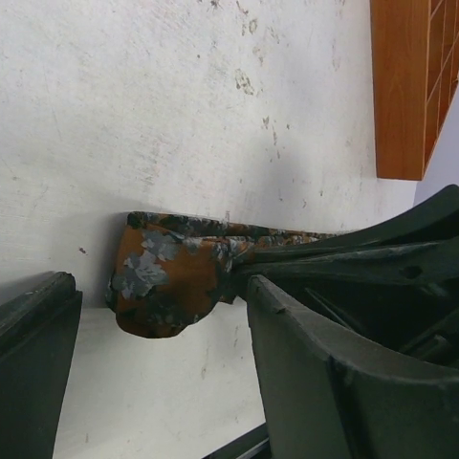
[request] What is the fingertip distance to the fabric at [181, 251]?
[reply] 1.4 cm
